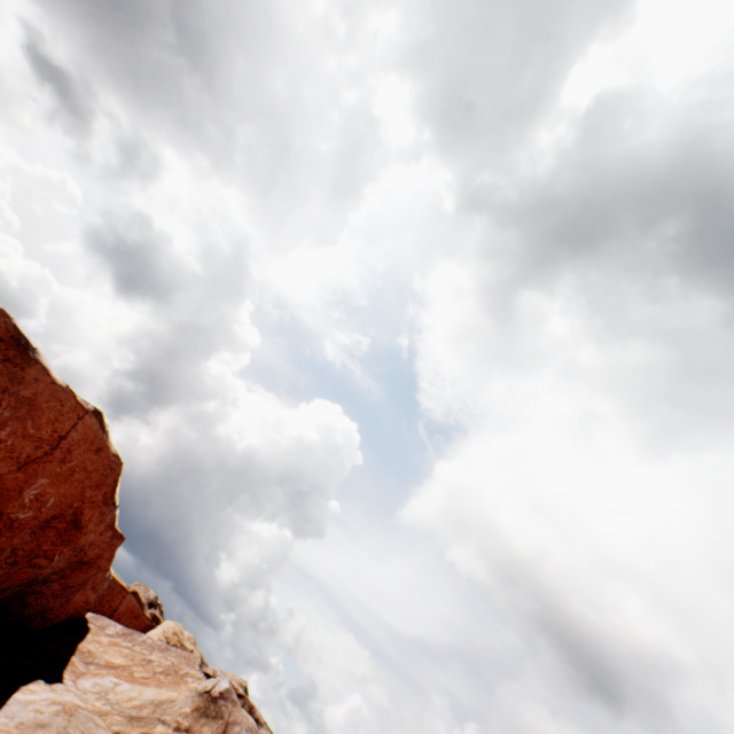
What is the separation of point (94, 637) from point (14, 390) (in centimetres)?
2174

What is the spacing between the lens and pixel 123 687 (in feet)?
66.2

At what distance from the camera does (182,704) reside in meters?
18.9

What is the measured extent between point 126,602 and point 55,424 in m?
32.4

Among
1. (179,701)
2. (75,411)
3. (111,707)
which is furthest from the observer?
(179,701)

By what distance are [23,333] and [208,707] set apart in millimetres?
19981

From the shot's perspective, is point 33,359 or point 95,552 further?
point 95,552

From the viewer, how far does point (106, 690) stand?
19.3m

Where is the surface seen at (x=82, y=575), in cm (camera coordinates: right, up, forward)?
(-1838, -1343, 2367)

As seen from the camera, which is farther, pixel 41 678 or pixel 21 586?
pixel 21 586

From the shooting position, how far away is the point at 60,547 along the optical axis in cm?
1945

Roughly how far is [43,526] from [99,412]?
668 centimetres

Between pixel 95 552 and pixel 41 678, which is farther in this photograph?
pixel 95 552

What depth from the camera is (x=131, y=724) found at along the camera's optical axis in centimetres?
1727

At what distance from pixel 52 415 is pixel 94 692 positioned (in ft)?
50.7

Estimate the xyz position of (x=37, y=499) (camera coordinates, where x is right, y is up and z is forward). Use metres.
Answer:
(-14.39, -5.78, 16.02)

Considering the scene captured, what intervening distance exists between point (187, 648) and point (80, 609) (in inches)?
863

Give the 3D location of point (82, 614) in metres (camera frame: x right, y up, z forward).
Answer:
(-19.88, -17.24, 25.59)

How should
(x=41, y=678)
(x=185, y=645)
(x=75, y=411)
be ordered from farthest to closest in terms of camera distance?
(x=185, y=645) > (x=41, y=678) > (x=75, y=411)

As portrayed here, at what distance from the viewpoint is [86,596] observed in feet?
82.3

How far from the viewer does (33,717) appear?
40.8 feet

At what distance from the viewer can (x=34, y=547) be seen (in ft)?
60.1

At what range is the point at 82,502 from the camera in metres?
18.6
